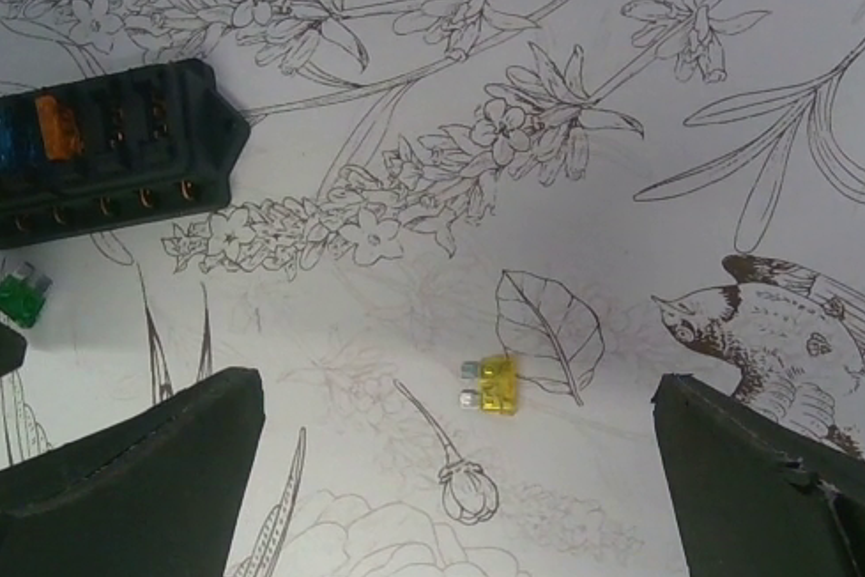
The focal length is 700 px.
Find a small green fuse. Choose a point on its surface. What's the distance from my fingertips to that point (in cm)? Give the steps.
Where the fingertips would meet: pixel (442, 389), depth ≈ 14.9 cm
Small green fuse: pixel (22, 292), depth ≈ 24.9 cm
Forward = object depth - fingertip depth = 24.9 - 14.9 = 10.0 cm
Right of the fingertips ≈ -15.6 cm
Down from the fingertips ≈ -2.2 cm
Total distance = √(forward² + right² + down²) = √(10.0² + (-15.6)² + (-2.2)²) = 18.7 cm
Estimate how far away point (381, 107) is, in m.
0.239
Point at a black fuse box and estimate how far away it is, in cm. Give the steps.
Pixel: (138, 146)
Edges: (67, 84), (94, 231)
Apparent span = √((94 - 67)² + (231 - 84)²) = 149 px
Real span ≈ 5.0 cm
Depth = focal length × real span / apparent span = 700 × 5.0 / 149 = 23.5 cm
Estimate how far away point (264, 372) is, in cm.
24.3
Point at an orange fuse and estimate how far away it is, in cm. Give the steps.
Pixel: (57, 115)
Edges: (51, 95), (67, 159)
Apparent span = √((67 - 51)² + (159 - 95)²) = 66 px
Real span ≈ 2.0 cm
Depth = focal length × real span / apparent span = 700 × 2.0 / 66 = 21.2 cm
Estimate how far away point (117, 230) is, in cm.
25.0
